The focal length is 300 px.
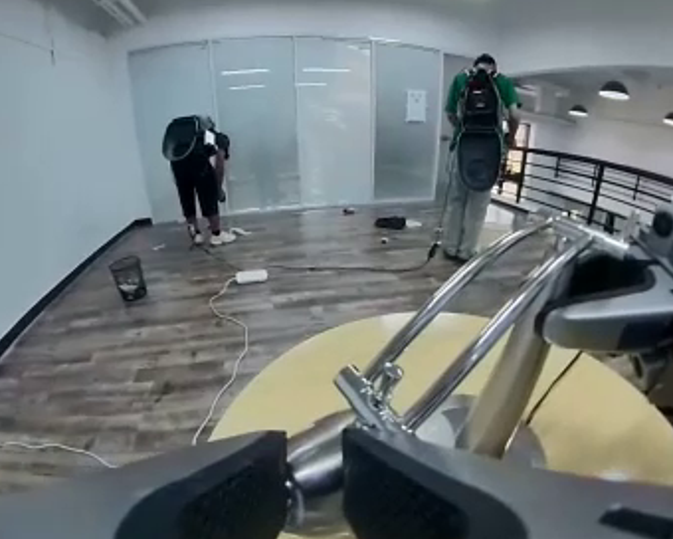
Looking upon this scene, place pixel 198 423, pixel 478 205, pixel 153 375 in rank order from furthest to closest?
pixel 478 205
pixel 153 375
pixel 198 423

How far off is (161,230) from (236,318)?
8.394ft

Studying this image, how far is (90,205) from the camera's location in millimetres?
2653

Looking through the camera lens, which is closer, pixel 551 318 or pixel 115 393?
pixel 551 318

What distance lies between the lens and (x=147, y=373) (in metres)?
1.319

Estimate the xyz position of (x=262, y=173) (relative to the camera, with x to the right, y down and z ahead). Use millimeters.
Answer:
(-1076, -1423, 4197)

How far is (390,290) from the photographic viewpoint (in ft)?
7.182

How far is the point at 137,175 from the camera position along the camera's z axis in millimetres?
3673

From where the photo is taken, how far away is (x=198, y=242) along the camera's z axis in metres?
3.087

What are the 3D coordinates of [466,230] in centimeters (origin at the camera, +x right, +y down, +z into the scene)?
(117.1, -35.2, 259.8)

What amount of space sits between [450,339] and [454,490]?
1.436 feet

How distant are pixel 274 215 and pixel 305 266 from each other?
192.3 cm

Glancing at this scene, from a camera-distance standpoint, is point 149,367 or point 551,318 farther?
point 149,367

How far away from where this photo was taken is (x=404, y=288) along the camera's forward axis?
222.6 centimetres

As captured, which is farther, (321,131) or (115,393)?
(321,131)

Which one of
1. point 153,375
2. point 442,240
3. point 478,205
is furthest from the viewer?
point 442,240

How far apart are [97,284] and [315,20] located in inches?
169.24

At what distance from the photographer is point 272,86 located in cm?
376.3

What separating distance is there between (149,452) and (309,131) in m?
4.243

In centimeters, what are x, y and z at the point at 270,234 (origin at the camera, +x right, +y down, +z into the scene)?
(-76.0, -40.3, 336.2)

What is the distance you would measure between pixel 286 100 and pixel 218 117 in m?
0.978

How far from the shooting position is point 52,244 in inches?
78.22

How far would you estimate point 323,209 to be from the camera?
4423 millimetres
